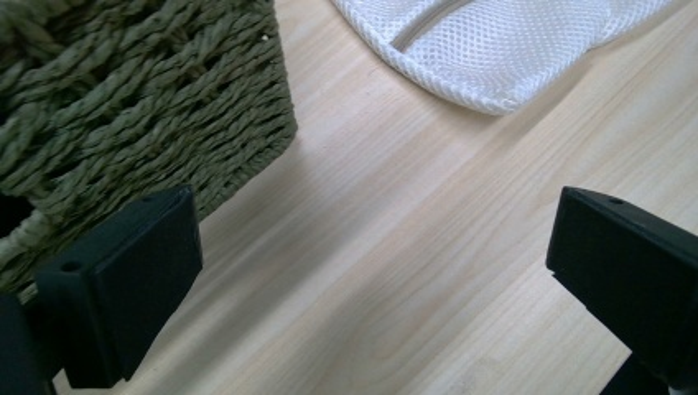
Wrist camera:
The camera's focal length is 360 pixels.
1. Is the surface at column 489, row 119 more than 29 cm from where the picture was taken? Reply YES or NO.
NO
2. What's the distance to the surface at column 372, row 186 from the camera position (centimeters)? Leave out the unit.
17.6
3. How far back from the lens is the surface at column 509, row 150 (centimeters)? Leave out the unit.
18.2
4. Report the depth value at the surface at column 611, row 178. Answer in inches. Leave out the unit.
7.0
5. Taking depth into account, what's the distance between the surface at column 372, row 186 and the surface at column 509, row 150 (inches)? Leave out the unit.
2.9
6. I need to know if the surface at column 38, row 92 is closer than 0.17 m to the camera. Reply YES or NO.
YES
